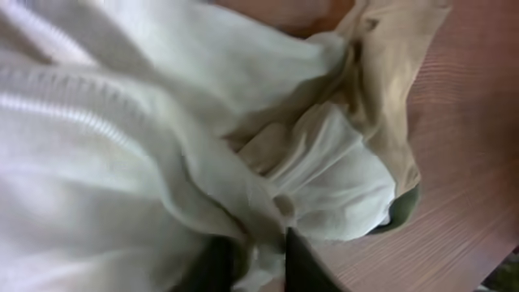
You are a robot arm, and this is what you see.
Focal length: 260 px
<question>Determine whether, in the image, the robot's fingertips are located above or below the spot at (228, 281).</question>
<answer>above</answer>
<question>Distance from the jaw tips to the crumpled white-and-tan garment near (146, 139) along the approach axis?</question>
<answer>about 0.7in</answer>
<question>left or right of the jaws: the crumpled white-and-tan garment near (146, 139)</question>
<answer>left</answer>
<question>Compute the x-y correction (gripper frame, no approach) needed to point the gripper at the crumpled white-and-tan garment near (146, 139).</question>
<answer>left 1.6in / up 1.3in</answer>
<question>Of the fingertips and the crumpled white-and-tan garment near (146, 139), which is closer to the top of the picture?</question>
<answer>the crumpled white-and-tan garment near (146, 139)</answer>
